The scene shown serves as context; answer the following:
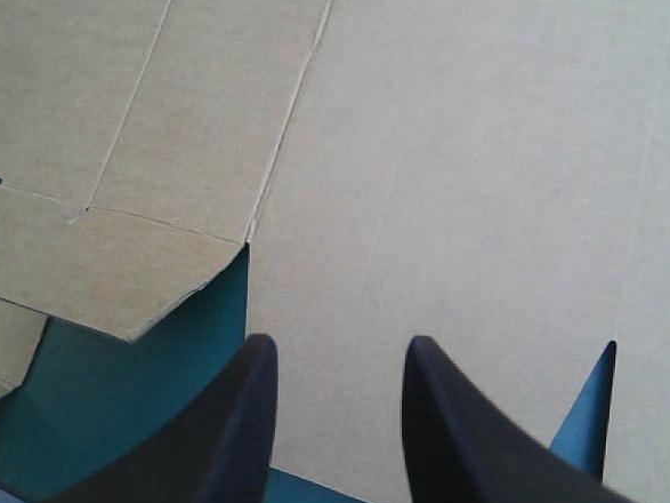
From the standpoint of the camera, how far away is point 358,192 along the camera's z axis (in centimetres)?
29.7

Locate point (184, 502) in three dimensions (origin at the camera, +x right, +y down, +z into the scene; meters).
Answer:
(-0.017, 0.028, 0.064)

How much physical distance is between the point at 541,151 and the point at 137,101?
0.749 feet

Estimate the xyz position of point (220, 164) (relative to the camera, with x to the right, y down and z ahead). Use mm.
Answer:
(-64, -49, 313)

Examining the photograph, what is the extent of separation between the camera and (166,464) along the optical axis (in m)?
0.07

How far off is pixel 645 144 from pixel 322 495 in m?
0.23

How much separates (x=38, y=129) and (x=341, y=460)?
0.26 m

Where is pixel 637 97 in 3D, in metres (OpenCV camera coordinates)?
(0.153, -0.078, 0.285)

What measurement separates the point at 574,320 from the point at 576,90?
118 millimetres

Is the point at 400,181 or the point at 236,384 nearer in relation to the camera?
the point at 236,384

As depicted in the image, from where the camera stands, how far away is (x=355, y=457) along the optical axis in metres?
0.27

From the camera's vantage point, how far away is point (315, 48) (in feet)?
1.04

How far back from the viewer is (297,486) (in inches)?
10.70

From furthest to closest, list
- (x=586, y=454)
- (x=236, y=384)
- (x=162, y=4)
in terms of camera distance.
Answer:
1. (x=162, y=4)
2. (x=586, y=454)
3. (x=236, y=384)

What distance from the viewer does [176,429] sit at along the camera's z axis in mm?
83

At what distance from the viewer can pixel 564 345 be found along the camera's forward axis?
0.27 meters

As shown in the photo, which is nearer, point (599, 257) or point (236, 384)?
point (236, 384)

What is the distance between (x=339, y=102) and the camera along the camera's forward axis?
30.9cm

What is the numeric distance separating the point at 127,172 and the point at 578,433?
267 millimetres

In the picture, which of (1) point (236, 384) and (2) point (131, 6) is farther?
(2) point (131, 6)

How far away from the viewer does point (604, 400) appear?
0.850ft

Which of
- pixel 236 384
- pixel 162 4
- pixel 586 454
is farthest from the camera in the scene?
pixel 162 4
